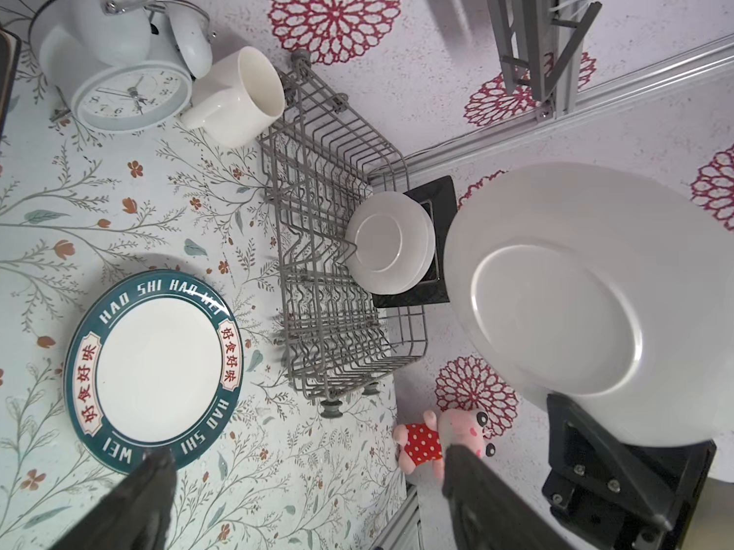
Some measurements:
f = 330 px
What depth does the camera see the spot at x=148, y=76 at? Tell me briefly.

About 23.6 cm from the camera.

Camera distance of the spot at x=291, y=19? Answer in a sentence.

I'd say 40.0 cm.

Is the spot at x=259, y=393 further away from the camera than the spot at x=2, y=498? Reply YES or NO.

YES

please estimate depth for the spot at x=683, y=160
Answer in a sentence.

The camera is 64.5 cm from the spot at x=683, y=160.

In three-dimensional space, how far apart are the spot at x=476, y=393 and the spot at x=148, y=76? Answer in a sentence.

It's about 78.1 cm.

How far away does the spot at x=476, y=393 sit from the point where this was shot? Answer in a sentence.

The camera is 77.3 cm from the spot at x=476, y=393.

Range to the spot at x=489, y=430? Tell me briefly.

Estimated at 75.9 cm.

How far from the spot at x=489, y=430 is the spot at x=683, y=160? Tell me briefly.

Just about 57.8 cm.

